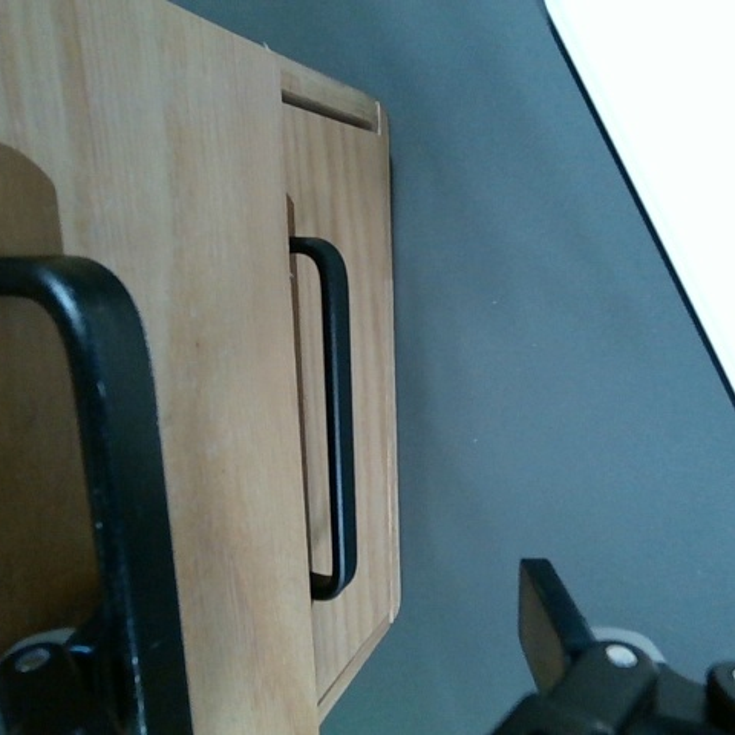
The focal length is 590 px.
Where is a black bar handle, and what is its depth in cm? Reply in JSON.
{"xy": [91, 310], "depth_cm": 10.6}
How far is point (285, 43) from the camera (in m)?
0.38
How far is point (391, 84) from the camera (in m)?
0.35
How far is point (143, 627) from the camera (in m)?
0.11
